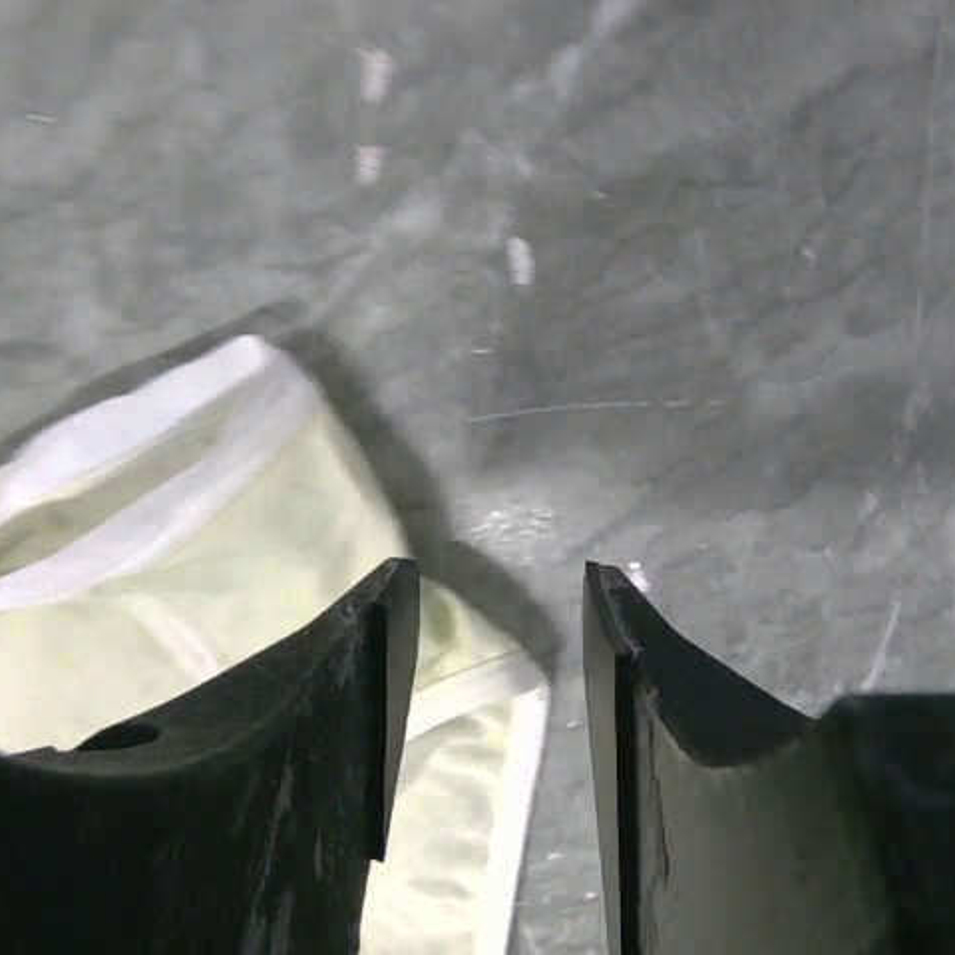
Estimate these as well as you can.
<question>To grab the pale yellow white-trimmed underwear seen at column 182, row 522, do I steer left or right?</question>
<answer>left</answer>
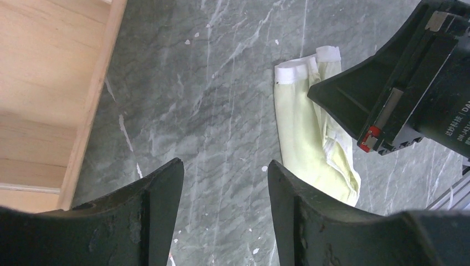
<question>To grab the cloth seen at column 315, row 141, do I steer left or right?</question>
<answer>right</answer>
